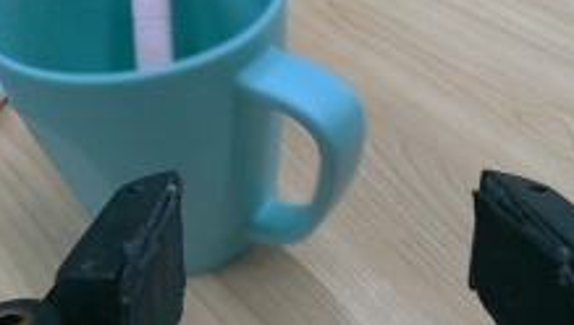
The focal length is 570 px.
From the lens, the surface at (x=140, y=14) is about 7.2 inches away.
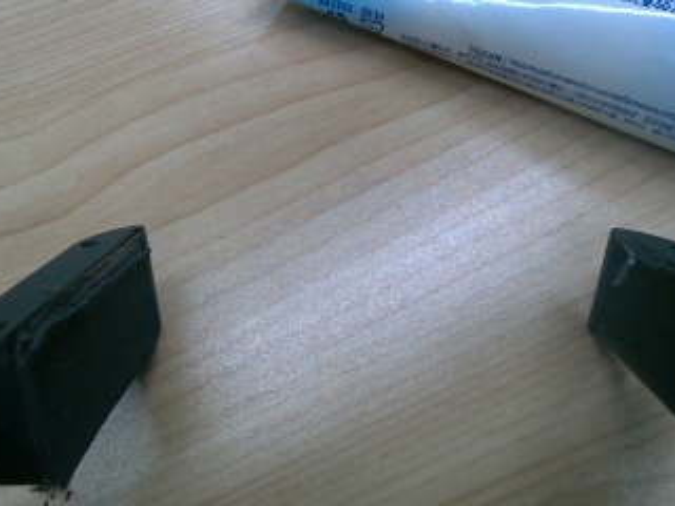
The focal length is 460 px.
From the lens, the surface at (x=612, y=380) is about 3.8 inches away.
